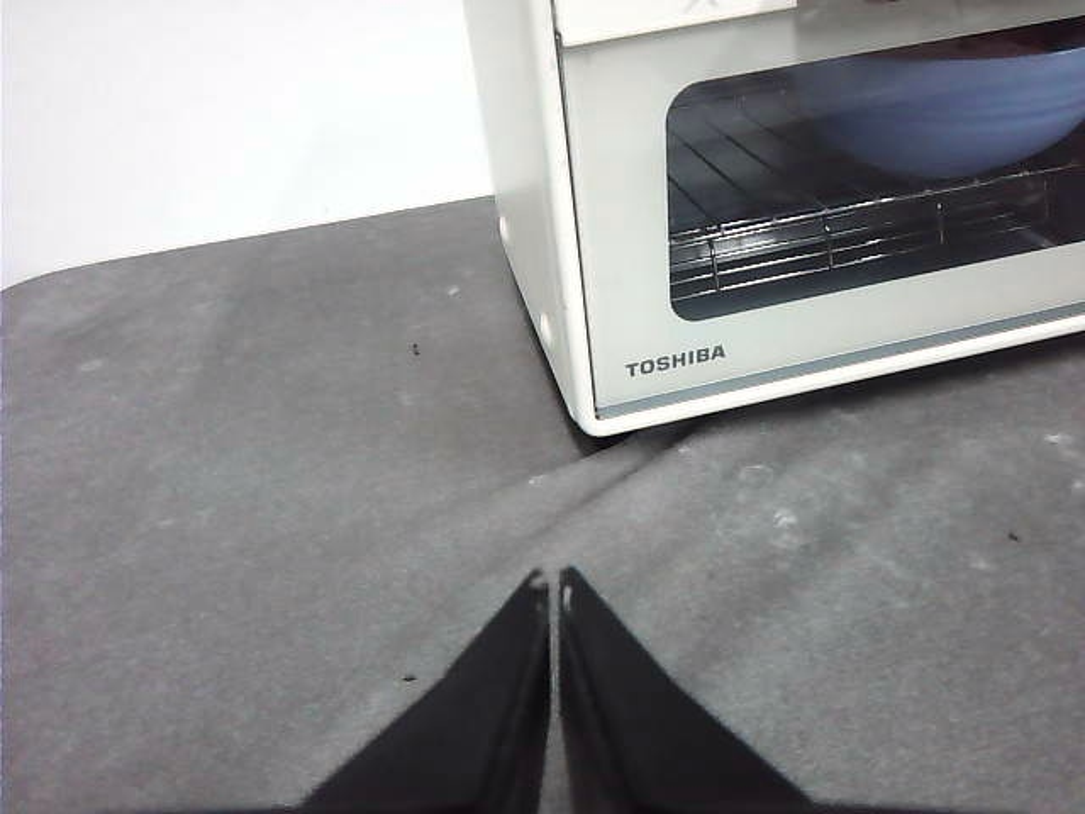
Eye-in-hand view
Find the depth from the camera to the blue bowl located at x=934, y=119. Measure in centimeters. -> Somewhere near 30 cm.
